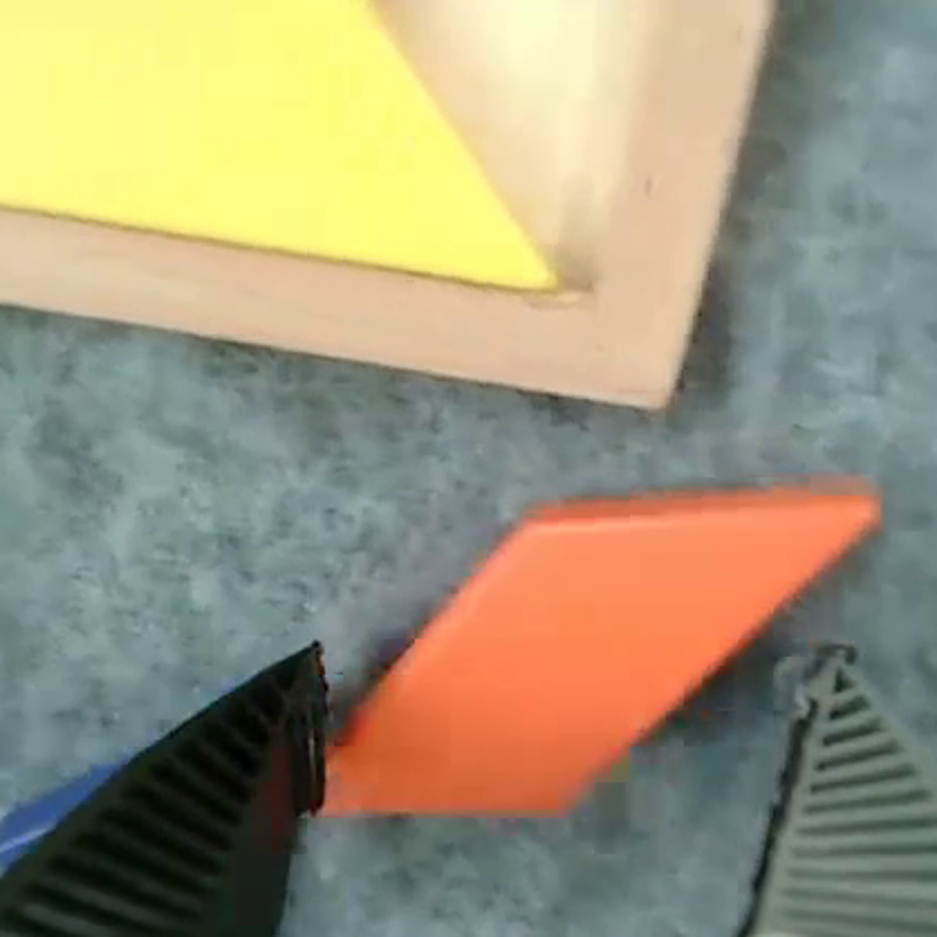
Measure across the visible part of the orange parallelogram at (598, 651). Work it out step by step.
Physical size ≈ 2.7 cm
Opposite edges: (500, 544), (660, 720)
Apparent size = sqrt((660 - 500)^2 + (720 - 544)^2) = 238 px
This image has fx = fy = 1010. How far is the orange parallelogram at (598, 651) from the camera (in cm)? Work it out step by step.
Distance = focal length * physical size / apparent size = 1010 * 2.7 / 238 = 11.5 cm
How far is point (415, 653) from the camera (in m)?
0.12
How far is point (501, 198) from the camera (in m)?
0.10
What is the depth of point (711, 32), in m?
0.09
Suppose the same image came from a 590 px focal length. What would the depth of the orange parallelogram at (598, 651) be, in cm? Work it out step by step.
Distance = focal length * physical size / apparent size = 590 * 2.7 / 238 = 6.7 cm
